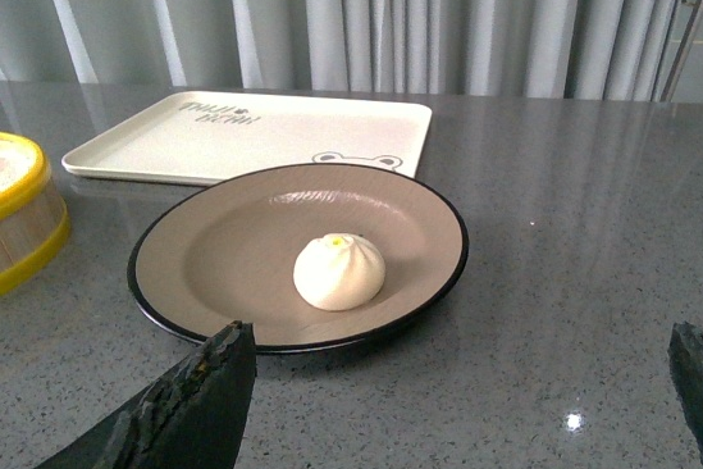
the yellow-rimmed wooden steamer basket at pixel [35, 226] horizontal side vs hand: left
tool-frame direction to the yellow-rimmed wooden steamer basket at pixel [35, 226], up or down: down
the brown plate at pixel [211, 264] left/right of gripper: left
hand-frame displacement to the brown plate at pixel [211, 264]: left 5.9 inches, down 5.3 inches, forward 8.7 inches
